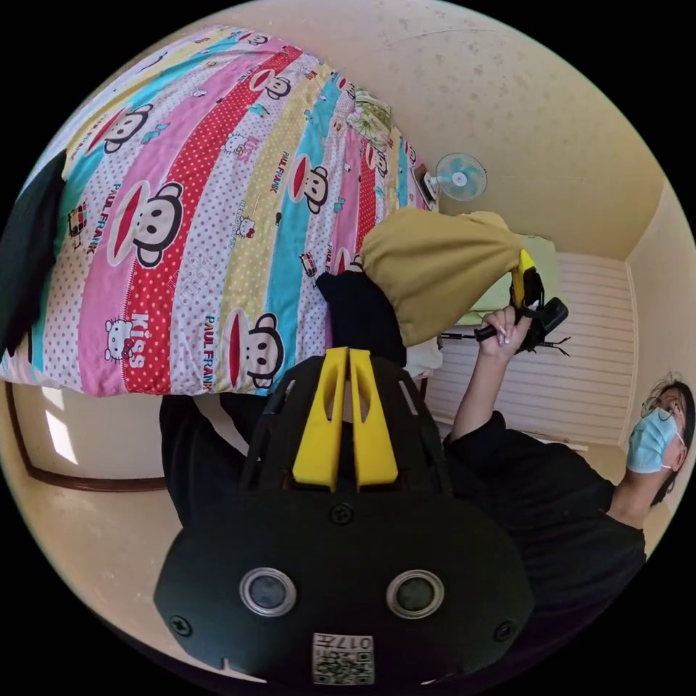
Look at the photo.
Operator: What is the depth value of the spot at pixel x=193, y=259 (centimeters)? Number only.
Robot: 30.3
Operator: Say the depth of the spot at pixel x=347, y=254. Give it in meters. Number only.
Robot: 0.627
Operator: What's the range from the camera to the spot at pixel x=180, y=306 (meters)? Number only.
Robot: 0.300
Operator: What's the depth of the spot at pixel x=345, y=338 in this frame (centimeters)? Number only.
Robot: 56.1
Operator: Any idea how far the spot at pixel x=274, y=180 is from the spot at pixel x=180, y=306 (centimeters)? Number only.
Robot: 38.6
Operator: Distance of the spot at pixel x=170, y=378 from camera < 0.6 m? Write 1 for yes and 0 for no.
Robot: 1
